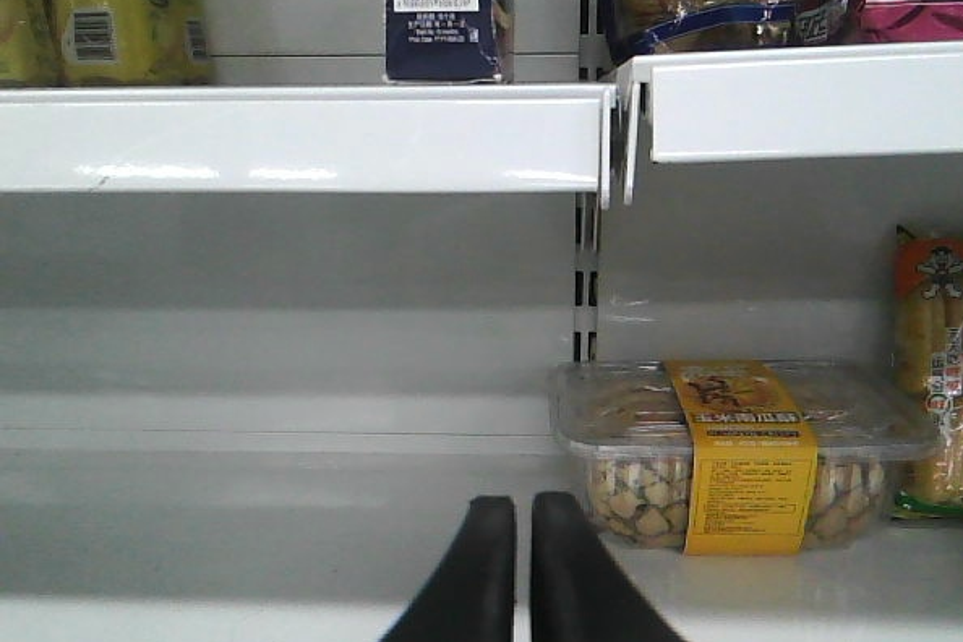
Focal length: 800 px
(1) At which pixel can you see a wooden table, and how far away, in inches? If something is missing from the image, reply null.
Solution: null
(2) Locate a can and estimate the distance from the camera (inches). If something is missing from the image, reply null.
Solution: null
(3) Find a yellow label and give the pixel. If something is missing from the image, reply null.
Solution: (738, 454)
